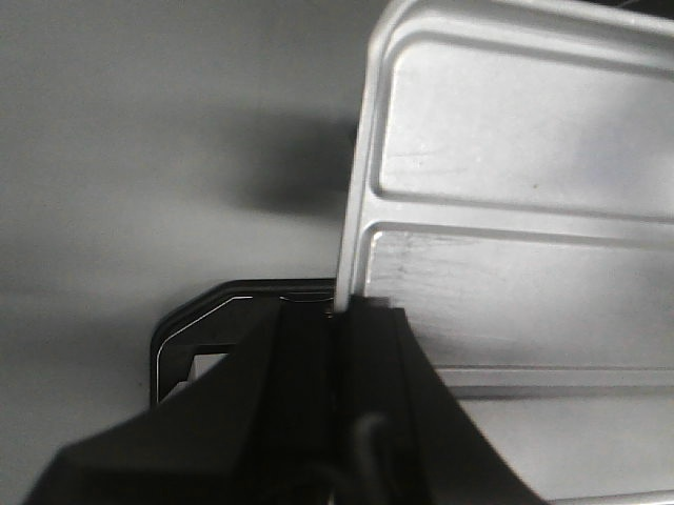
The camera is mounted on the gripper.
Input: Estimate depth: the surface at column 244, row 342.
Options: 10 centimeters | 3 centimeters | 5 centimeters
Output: 10 centimeters
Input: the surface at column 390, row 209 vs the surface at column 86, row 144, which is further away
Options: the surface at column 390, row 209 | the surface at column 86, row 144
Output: the surface at column 86, row 144
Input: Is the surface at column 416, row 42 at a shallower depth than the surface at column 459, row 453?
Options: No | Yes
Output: No
